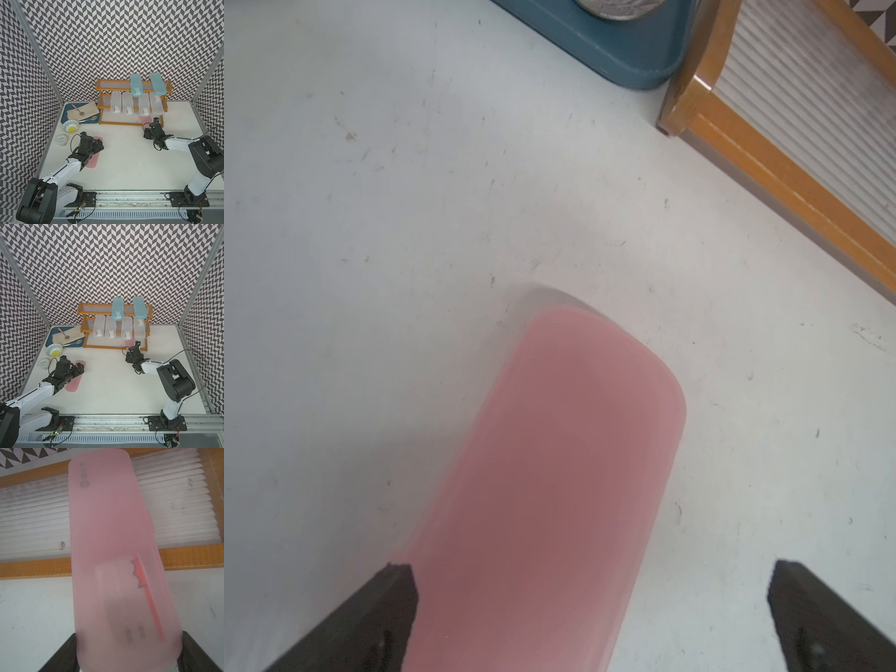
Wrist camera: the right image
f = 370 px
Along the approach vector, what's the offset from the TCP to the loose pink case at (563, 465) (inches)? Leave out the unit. 2.0
